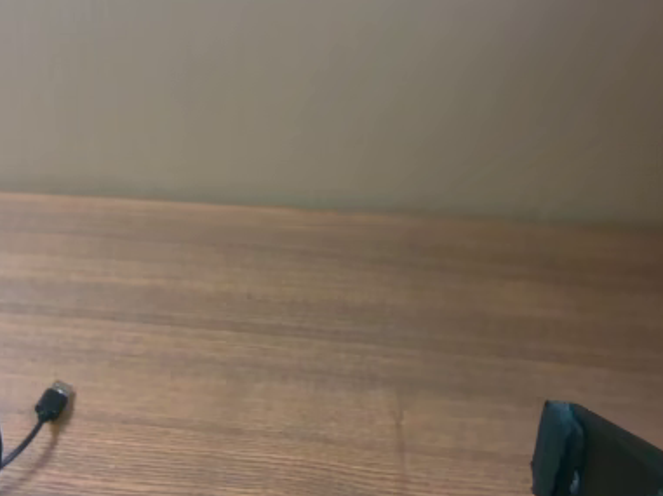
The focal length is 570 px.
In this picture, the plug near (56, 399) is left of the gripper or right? Left
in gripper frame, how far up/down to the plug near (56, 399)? Down 17 cm
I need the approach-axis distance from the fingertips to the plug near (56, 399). 20 cm
